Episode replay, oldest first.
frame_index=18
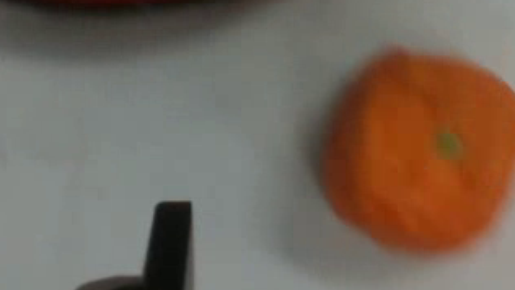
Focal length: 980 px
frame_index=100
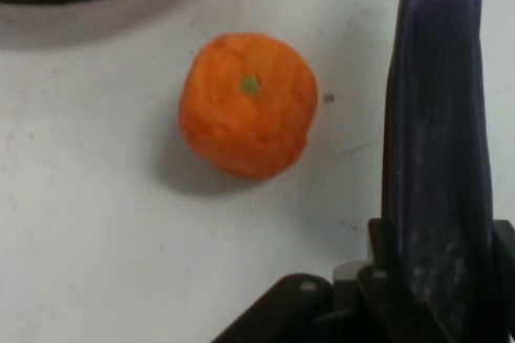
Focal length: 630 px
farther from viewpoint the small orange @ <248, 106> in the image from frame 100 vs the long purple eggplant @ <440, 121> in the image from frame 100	small orange
